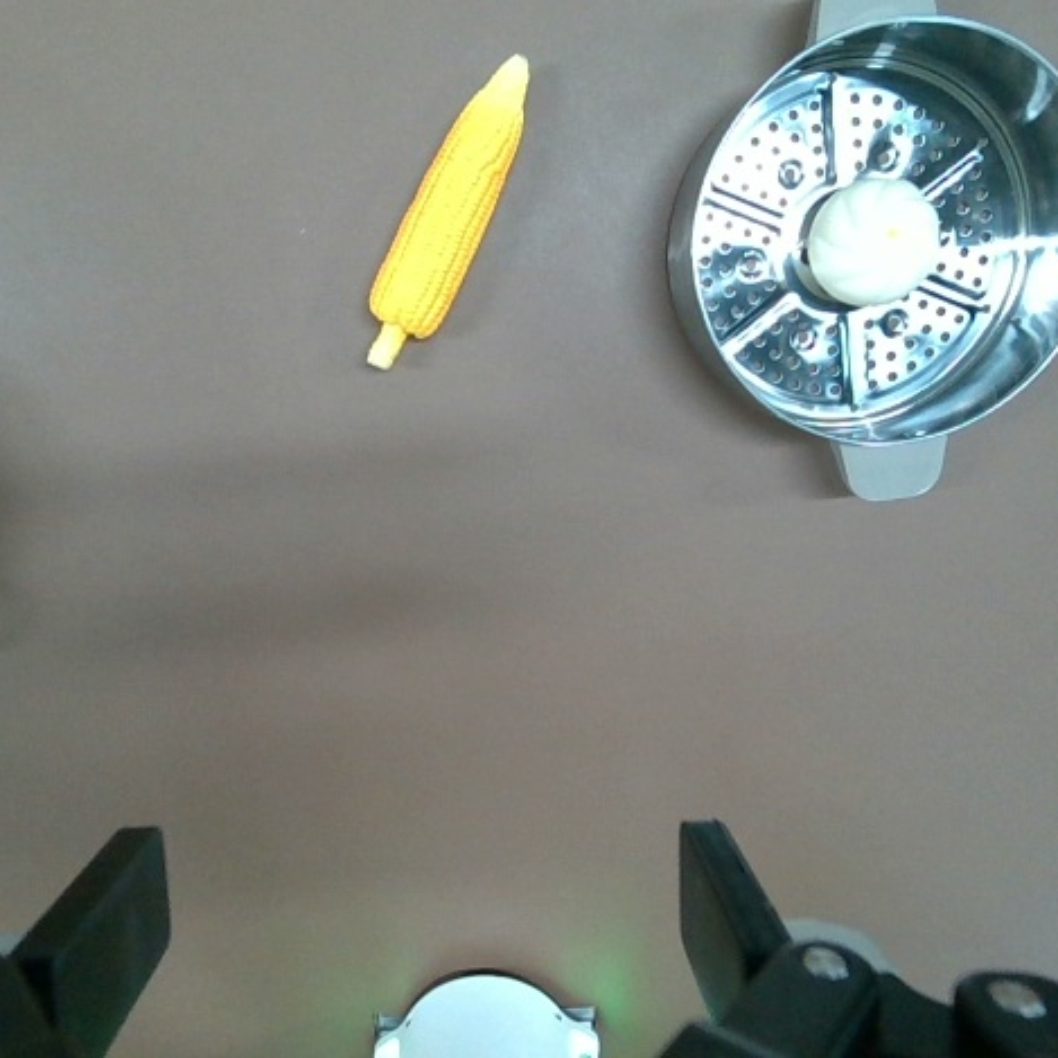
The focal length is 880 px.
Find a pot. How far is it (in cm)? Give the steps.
Position in the image: (1043, 111)
Opposite edges: (734, 118), (1054, 353)
Size in the image = sqrt((1054 - 734)^2 + (353 - 118)^2) = 397 px
Actual size: about 24.6 cm
Distance = focal length * actual size / size in the image = 880 * 24.6 / 397 = 54.5 cm
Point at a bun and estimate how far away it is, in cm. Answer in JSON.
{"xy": [867, 233], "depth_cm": 52.8}
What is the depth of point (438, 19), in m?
0.55
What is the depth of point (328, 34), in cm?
55.1
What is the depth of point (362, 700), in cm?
65.7
